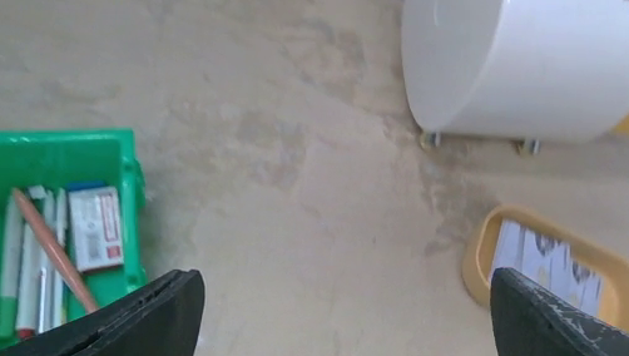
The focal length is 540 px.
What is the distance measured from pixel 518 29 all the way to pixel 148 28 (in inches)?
15.00

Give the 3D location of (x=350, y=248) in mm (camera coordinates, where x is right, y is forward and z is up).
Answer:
(36, 521, -69)

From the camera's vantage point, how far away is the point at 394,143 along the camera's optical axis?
584 mm

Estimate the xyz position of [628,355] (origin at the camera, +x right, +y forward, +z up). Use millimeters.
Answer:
(50, 80, -28)

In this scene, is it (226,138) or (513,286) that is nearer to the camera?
(513,286)

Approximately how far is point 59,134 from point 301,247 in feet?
0.726

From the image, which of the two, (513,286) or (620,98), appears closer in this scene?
(513,286)

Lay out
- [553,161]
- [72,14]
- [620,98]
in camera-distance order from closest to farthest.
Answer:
[620,98] → [72,14] → [553,161]

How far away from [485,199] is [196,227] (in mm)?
304

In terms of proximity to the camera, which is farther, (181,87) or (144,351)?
(181,87)

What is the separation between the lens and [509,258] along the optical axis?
1.714 feet

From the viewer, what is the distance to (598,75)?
429mm

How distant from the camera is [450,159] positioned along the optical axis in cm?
58.9

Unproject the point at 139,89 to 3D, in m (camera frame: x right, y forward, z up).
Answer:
(-0.170, 0.554, 0.087)

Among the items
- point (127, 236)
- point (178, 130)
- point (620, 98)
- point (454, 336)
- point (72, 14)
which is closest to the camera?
point (127, 236)

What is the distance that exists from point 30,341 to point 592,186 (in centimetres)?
64.3

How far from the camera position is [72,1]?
1.917ft

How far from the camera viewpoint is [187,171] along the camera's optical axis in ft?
1.725

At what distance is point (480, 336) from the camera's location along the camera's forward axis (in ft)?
1.659

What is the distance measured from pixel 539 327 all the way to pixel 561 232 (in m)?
0.500

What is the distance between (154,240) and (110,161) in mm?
80

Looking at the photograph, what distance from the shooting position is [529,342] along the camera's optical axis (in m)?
0.108

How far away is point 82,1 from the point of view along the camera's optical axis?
586 mm
